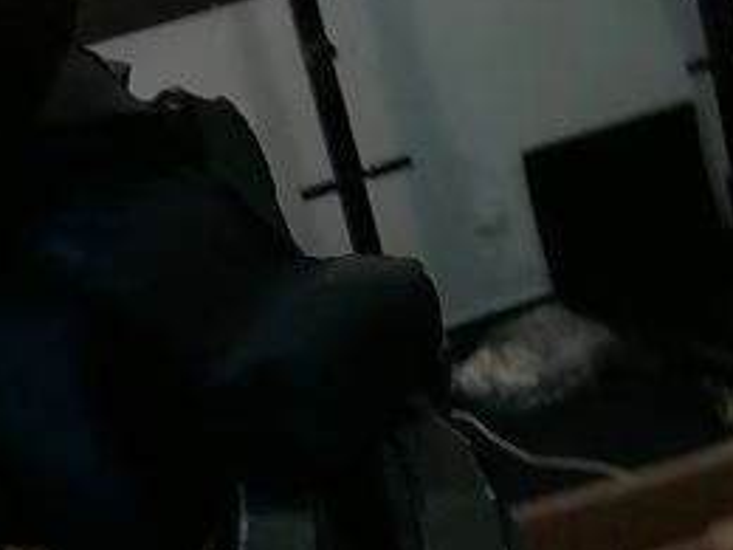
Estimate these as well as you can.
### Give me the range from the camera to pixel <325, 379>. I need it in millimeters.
100 millimeters.

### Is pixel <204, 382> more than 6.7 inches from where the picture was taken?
No.

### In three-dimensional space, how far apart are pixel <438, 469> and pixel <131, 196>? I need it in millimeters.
47 millimeters.

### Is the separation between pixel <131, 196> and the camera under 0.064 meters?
No.

